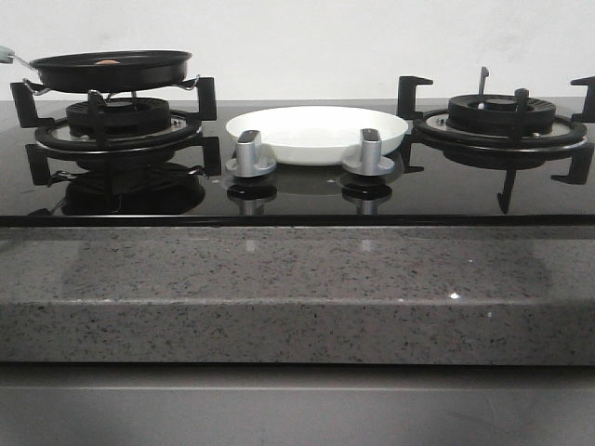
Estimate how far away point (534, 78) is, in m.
0.766
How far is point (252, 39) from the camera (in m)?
0.753
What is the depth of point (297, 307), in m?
0.233
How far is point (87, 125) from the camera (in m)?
0.484
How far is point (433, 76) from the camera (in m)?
0.769
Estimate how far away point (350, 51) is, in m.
0.755
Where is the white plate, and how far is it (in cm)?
(321, 139), 27.2 cm
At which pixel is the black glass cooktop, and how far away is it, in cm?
(215, 180), 83.7 cm
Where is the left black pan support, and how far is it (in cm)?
(186, 138), 49.2 cm
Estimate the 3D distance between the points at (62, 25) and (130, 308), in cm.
70.6
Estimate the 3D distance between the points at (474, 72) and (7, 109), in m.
0.808
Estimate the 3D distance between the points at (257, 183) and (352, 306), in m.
0.162
